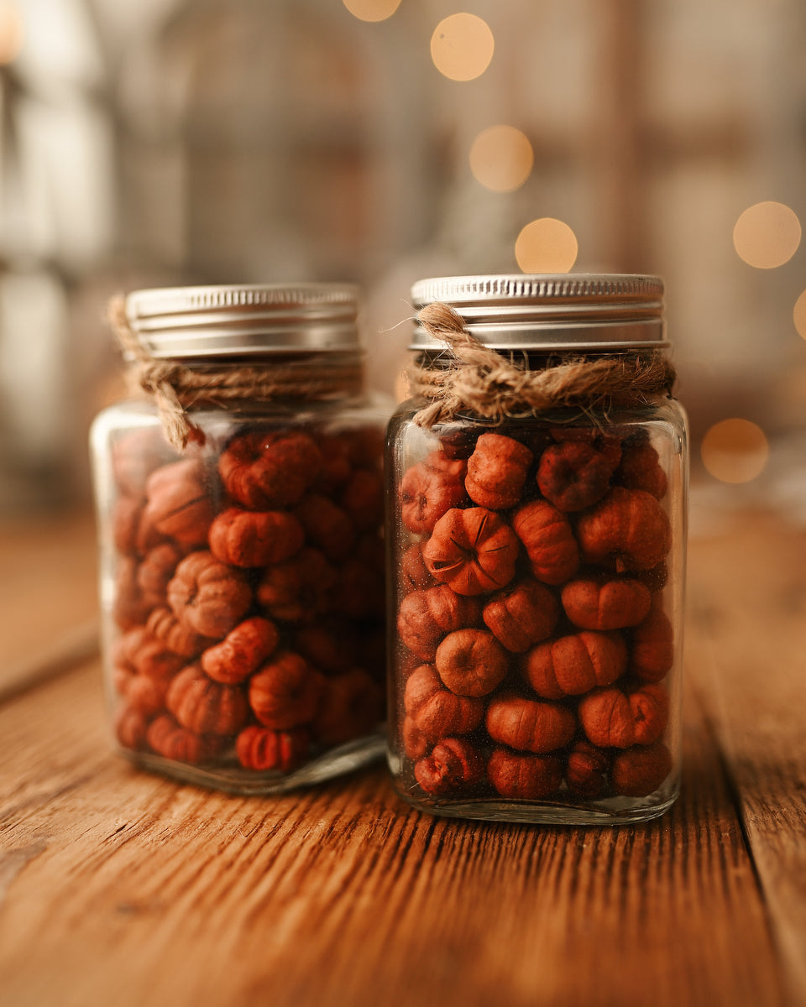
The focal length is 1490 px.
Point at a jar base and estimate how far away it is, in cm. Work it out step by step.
Location: (550, 811)
Endpoints: (399, 795), (665, 811)
Span in pixels = √((665 - 399)² + (811 - 795)²) = 266 px
Real span ≈ 6.0 cm
Depth = focal length · real span / span in pixels = 1490 · 6.0 / 266 = 33.6 cm
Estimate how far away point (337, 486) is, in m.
0.362
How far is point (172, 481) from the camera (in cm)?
35.8
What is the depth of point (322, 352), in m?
0.369
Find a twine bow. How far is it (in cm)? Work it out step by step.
Location: (524, 384)
Endpoints: (409, 373), (673, 384)
Span in pixels = √((673 - 409)² + (384 - 373)²) = 264 px
Real span ≈ 5.8 cm
Depth = focal length · real span / span in pixels = 1490 · 5.8 / 264 = 32.7 cm
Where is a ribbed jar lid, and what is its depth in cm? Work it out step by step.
Location: (549, 309)
Endpoints: (414, 307), (662, 313)
Span in pixels = √((662 - 414)² + (313 - 307)²) = 248 px
Real span ≈ 5.5 cm
Depth = focal length · real span / span in pixels = 1490 · 5.5 / 248 = 33.0 cm
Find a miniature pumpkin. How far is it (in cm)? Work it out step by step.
Location: (574, 664)
Endpoints: (524, 675), (625, 650)
Span in pixels = √((625 - 524)² + (675 - 650)²) = 104 px
Real span ≈ 2.3 cm
Depth = focal length · real span / span in pixels = 1490 · 2.3 / 104 = 33.0 cm
